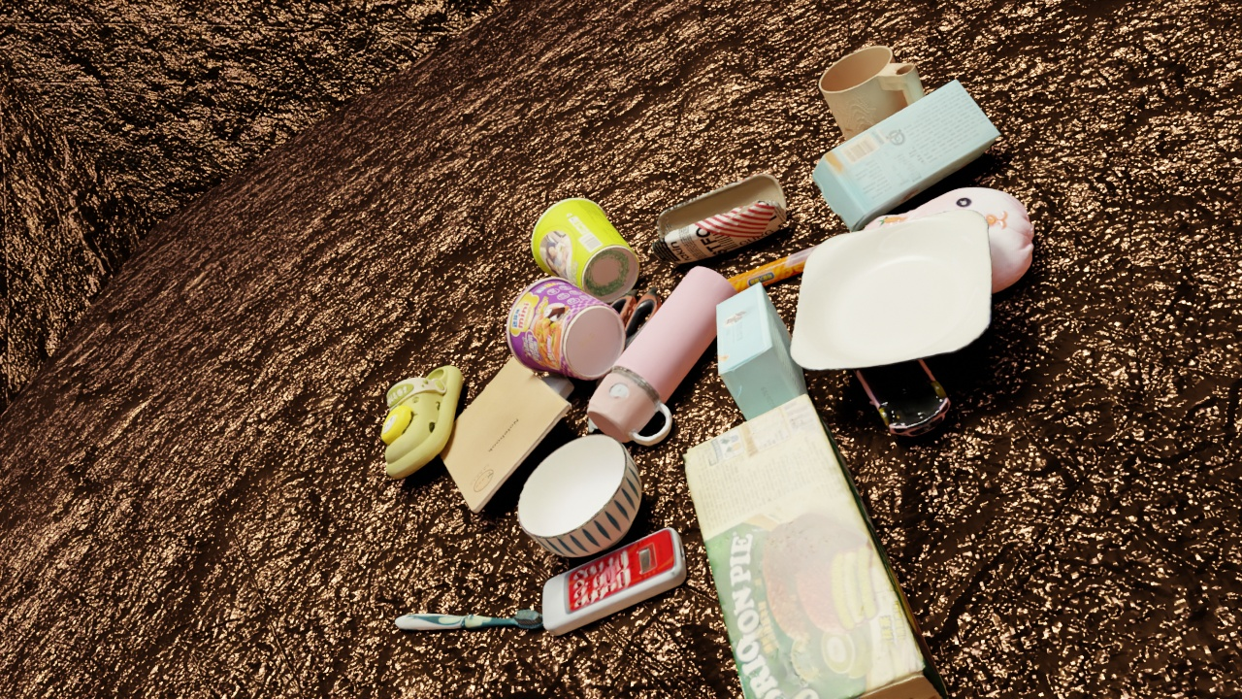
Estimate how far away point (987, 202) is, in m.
0.785
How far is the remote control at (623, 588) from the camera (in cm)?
76.1
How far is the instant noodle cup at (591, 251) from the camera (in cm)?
112.0
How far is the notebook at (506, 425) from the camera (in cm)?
99.7
